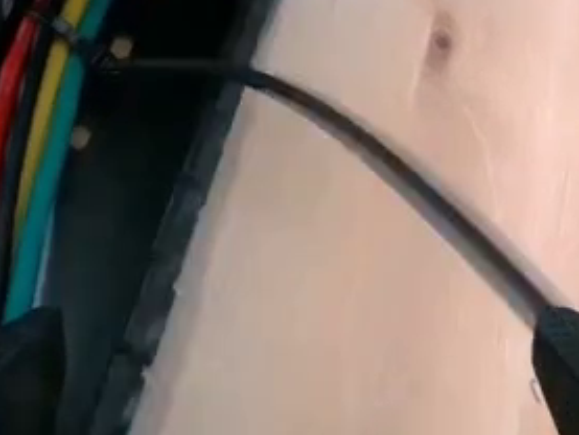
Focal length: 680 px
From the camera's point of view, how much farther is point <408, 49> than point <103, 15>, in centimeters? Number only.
3.6

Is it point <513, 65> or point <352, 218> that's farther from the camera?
point <513, 65>

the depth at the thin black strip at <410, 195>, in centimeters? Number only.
17.9

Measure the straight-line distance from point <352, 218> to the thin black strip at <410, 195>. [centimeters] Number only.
1.9

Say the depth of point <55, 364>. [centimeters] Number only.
10.1

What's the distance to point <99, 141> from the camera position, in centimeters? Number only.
15.3

